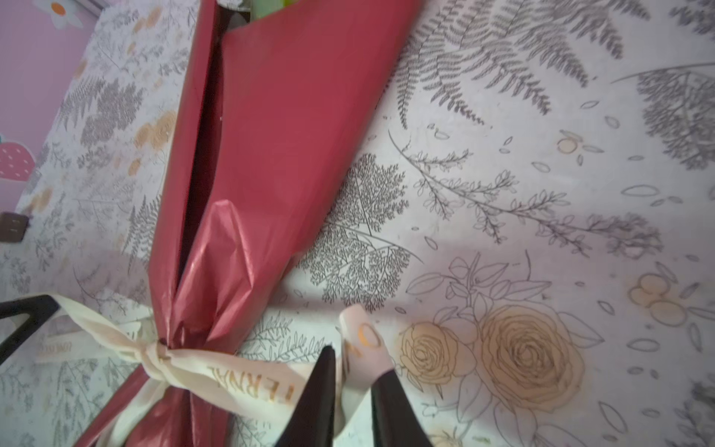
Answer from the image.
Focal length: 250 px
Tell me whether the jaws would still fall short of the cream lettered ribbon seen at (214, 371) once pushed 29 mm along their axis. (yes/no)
No.
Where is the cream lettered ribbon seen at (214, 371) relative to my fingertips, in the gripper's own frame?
You'd move 2.5 in to the left, 0.9 in down and 0.5 in forward.
